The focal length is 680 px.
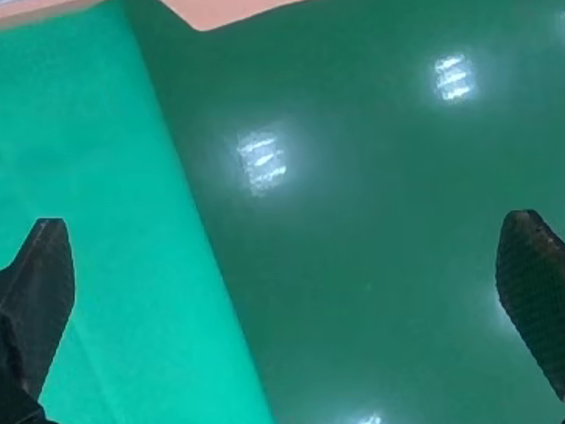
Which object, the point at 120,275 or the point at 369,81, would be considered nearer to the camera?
the point at 120,275

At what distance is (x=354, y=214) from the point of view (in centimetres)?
55.3

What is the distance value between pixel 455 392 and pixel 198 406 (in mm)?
278

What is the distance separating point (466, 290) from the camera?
0.64m

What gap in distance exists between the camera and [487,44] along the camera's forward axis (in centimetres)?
67.2

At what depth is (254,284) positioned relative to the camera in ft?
1.59

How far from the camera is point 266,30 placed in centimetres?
49.6

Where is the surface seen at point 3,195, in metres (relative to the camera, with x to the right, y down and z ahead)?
(-0.157, -0.009, 0.373)

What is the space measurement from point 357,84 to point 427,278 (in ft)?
0.60

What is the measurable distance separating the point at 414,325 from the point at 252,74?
0.858 ft

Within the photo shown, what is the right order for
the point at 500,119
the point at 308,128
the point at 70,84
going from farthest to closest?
the point at 500,119 → the point at 308,128 → the point at 70,84

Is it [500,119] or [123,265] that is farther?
[500,119]

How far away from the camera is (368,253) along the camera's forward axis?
0.56m

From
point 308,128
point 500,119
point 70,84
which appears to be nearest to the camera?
point 70,84

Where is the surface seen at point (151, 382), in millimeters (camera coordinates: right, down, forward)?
(-84, 108, 428)

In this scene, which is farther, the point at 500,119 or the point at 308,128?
the point at 500,119

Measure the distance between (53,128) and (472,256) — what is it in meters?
0.41

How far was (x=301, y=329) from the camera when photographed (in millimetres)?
514

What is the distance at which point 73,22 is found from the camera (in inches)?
15.82

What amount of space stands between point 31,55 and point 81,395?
20.2cm

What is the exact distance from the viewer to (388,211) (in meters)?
0.58

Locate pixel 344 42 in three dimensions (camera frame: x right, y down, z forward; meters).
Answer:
(0.049, -0.136, 0.547)
